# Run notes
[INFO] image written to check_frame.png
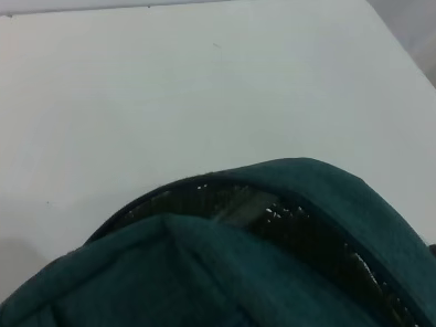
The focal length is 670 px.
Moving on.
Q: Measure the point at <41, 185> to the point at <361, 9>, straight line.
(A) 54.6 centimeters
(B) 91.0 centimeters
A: (A) 54.6 centimeters
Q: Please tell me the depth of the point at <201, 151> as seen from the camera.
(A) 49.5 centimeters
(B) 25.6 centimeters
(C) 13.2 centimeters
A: (A) 49.5 centimeters
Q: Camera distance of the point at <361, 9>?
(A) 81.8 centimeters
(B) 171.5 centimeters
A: (A) 81.8 centimeters
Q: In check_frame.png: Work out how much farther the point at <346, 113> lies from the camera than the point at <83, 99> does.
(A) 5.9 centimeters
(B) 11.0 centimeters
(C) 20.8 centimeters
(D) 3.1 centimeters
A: (C) 20.8 centimeters
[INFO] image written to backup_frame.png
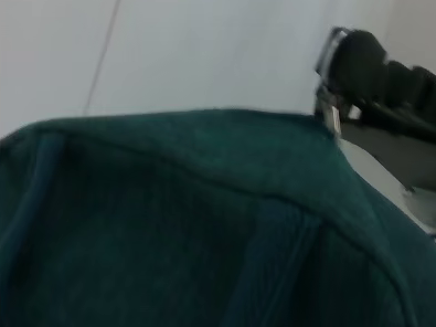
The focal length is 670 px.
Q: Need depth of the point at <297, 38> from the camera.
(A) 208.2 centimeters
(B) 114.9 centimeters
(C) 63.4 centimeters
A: (B) 114.9 centimeters
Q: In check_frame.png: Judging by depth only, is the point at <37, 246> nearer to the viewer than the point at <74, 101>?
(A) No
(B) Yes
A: (B) Yes
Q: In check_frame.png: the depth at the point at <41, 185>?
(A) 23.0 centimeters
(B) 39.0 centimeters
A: (B) 39.0 centimeters
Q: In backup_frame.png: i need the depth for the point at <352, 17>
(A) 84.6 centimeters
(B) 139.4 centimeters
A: (B) 139.4 centimeters
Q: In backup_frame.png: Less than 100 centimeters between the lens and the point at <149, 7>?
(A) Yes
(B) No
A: (A) Yes
